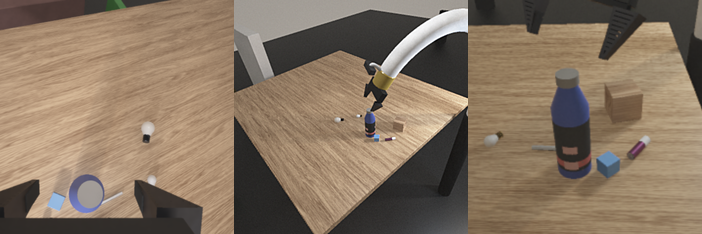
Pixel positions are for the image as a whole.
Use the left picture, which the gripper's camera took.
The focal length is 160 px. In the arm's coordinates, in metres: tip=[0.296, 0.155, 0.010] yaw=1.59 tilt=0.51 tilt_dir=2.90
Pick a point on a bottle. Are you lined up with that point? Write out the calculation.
Bottle: at (86, 193)
Spot straight below the gripper: (84, 187)
Error right in the picture ≈ 0.003 m
Error up in the picture ≈ -0.006 m
Picture right, in the arm's axes = (cos(yaw), sin(yaw)) = (cos(1.59), sin(1.59)) = (-0.019, 1.000)
Picture up, in the arm's axes = (-sin(yaw), cos(yaw)) = (-1.000, -0.019)
Move = error right × picture right + error up × picture up = 0.003 × (-0.019, 1.000) + (-0.006) × (-1.000, -0.019) = (0.006, 0.003) m
Goal = tip + move = (0.296, 0.155) + (0.006, 0.003) = (0.302, 0.158) m
Distance to move = √(0.006² + 0.003²) = 0.007 m
Lined up (within 0.02 m)? 0.007 < 0.02, so yes
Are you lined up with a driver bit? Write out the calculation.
Driver bit: at (111, 197)
Spot straight below the gripper: (84, 187)
Error right in the picture ≈ 0.069 m
Error up in the picture ≈ -0.018 m
Picture right, in the arm's axes = (cos(yaw), sin(yaw)) = (cos(1.59), sin(1.59)) = (-0.019, 1.000)
Picture up, in the arm's axes = (-sin(yaw), cos(yaw)) = (-1.000, -0.019)
Move = error right × picture right + error up × picture up = 0.069 × (-0.019, 1.000) + (-0.018) × (-1.000, -0.019) = (0.017, 0.069) m
Goal = tip + move = (0.296, 0.155) + (0.017, 0.069) = (0.313, 0.224) m
Distance to move = √(0.017² + 0.069²) = 0.071 m
Lined up (within 0.02 m)? 0.071 ≥ 0.02, so no
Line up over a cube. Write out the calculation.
Cube: at (56, 201)
Spot straight below the gripper: (84, 187)
Error right in the picture ≈ -0.040 m
Error up in the picture ≈ -0.023 m
Picture right, in the arm's axes = (cos(yaw), sin(yaw)) = (cos(1.59), sin(1.59)) = (-0.019, 1.000)
Picture up, in the arm's axes = (-sin(yaw), cos(yaw)) = (-1.000, -0.019)
Move = error right × picture right + error up × picture up = -0.040 × (-0.019, 1.000) + (-0.023) × (-1.000, -0.019) = (0.024, -0.040) m
Goal = tip + move = (0.296, 0.155) + (0.024, -0.040) = (0.320, 0.115) m
Distance to move = √(0.024² + (-0.040)²) = 0.047 m
Lined up already (within 0.02 m)? 0.047 ≥ 0.02, so no
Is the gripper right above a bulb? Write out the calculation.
Bulb: at (151, 179)
Spot straight below the gripper: (84, 187)
Error right in the picture ≈ 0.154 m
Error up in the picture ≈ 0.017 m
Picture right, in the arm's axes = (cos(yaw), sin(yaw)) = (cos(1.59), sin(1.59)) = (-0.019, 1.000)
Picture up, in the arm's axes = (-sin(yaw), cos(yaw)) = (-1.000, -0.019)
Move = error right × picture right + error up × picture up = 0.154 × (-0.019, 1.000) + 0.017 × (-1.000, -0.019) = (-0.020, 0.154) m
Goal = tip + move = (0.296, 0.155) + (-0.020, 0.154) = (0.276, 0.309) m
Distance to move = √((-0.020)² + 0.154²) = 0.155 m
Lined up (within 0.02 m)? 0.155 ≥ 0.02, so no
